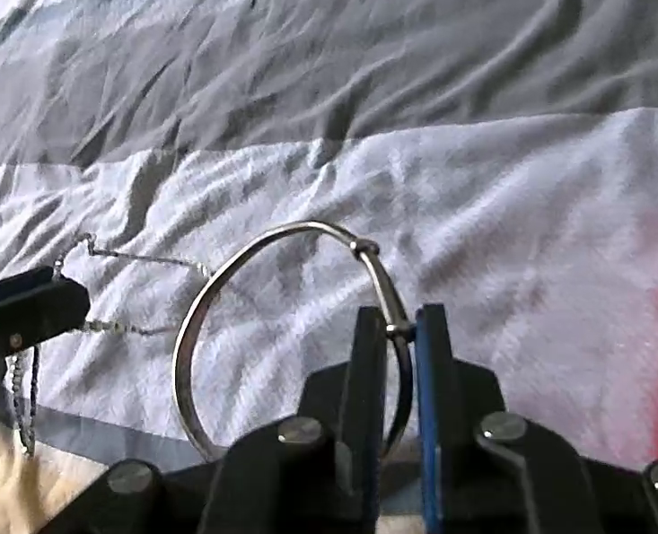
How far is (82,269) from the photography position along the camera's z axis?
331 mm

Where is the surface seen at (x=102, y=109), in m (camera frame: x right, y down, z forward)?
(-0.187, -0.120, 0.409)

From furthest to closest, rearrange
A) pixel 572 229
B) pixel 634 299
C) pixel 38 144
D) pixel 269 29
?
1. pixel 38 144
2. pixel 269 29
3. pixel 572 229
4. pixel 634 299

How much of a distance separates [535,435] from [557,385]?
5.89 inches

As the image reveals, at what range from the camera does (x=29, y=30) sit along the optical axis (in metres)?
0.563

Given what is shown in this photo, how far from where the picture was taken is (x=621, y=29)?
0.274 metres

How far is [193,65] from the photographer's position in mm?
395

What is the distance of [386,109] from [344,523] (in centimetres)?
26.7

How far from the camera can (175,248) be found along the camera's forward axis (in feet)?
1.017

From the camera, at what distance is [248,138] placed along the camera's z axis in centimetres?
33.6

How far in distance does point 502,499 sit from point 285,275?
8.37 inches

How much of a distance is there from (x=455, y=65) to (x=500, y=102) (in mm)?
42

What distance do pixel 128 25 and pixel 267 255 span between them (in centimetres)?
32.7

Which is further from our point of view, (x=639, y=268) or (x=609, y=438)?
(x=639, y=268)

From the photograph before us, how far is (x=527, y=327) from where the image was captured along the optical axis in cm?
22.5

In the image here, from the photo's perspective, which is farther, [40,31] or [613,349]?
[40,31]

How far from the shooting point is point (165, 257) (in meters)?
0.309

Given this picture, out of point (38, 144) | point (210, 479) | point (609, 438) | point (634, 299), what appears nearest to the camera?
point (210, 479)

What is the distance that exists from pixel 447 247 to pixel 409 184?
0.140 ft

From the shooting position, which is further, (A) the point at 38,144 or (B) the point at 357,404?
(A) the point at 38,144

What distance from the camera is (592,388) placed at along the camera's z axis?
0.203m

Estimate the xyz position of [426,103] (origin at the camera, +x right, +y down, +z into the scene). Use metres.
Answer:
(0.054, -0.091, 0.296)

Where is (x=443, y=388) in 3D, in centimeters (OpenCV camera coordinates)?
(1.9, 2.1, 9.1)
